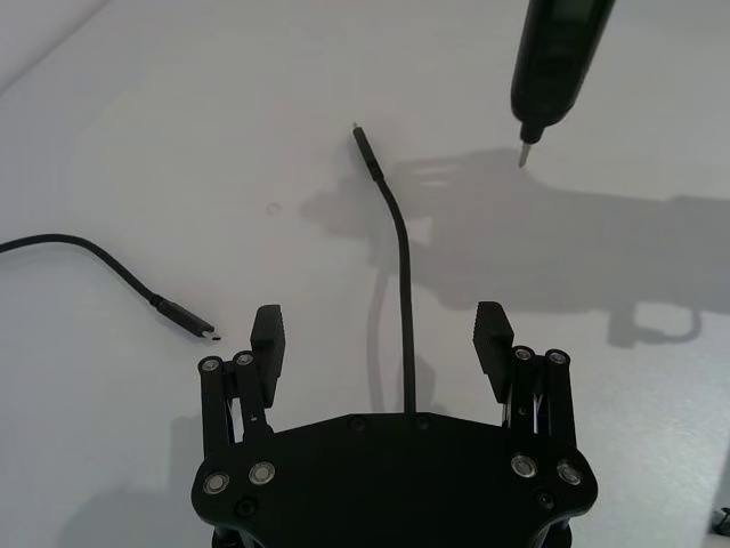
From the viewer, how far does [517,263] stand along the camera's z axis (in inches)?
9.27

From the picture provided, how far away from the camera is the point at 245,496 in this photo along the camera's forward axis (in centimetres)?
9.4

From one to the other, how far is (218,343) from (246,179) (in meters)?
0.108

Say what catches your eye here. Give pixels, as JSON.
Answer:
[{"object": "data cable", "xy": [404, 262]}]

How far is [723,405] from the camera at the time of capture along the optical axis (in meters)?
0.200

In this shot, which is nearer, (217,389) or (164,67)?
(217,389)

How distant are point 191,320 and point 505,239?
0.170 m

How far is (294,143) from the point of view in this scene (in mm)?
295

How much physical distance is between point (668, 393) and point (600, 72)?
21.5 centimetres

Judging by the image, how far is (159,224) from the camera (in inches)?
10.53

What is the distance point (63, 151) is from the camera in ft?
0.988

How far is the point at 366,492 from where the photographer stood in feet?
0.304

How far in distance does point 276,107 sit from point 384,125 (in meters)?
0.080

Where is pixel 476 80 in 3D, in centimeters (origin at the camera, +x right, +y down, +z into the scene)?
(7.7, -13.4, 30.7)

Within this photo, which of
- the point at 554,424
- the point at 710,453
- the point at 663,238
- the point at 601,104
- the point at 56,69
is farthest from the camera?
the point at 56,69

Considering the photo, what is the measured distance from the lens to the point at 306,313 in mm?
232

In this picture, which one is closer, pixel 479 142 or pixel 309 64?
pixel 479 142

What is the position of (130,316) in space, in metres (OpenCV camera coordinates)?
(-0.126, 0.022, 0.242)
